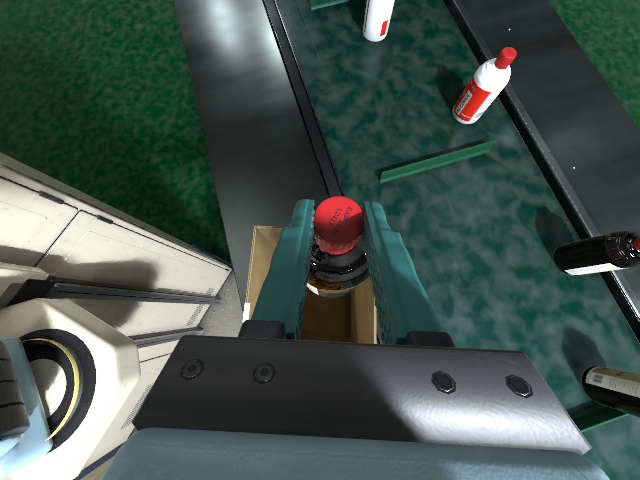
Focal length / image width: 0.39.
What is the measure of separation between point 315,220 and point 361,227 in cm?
2.6

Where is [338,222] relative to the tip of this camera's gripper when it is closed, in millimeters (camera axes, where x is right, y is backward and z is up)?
(-1, 17, -7)

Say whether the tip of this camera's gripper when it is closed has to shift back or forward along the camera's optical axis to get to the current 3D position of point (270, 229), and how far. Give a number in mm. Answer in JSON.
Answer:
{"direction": "forward", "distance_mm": 183}

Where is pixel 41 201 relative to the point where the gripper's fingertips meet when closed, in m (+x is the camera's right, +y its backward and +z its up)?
(-0.416, -0.219, 0.039)

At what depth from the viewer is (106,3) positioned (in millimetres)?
1848

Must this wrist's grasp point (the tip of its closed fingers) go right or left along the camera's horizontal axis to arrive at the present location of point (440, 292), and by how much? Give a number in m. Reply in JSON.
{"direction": "right", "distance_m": 0.260}

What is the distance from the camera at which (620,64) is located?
5.459ft

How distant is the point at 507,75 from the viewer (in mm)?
579

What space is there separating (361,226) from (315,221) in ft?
0.086

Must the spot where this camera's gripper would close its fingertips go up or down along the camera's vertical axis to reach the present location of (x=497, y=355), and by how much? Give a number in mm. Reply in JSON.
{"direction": "down", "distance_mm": 43}

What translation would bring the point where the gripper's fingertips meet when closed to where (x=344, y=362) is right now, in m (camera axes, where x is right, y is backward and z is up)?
(-0.006, 0.109, -0.044)

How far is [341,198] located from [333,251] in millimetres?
34

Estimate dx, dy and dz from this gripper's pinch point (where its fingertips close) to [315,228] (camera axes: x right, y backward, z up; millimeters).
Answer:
(-14, 17, -11)

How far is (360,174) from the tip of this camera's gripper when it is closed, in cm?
53.8

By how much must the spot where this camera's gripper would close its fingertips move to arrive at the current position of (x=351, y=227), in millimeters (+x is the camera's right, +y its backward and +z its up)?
(6, 17, -10)

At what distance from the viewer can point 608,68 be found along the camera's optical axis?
65.25 inches

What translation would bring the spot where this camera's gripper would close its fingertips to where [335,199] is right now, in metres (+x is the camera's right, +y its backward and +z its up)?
(-0.002, 0.013, 0.006)

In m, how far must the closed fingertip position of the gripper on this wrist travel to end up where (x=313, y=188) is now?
0.505

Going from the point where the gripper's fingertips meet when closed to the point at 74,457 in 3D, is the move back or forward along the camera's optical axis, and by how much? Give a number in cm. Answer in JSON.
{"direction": "forward", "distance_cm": 15.0}

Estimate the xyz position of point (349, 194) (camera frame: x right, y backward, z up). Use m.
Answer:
(0.073, -0.662, 0.113)
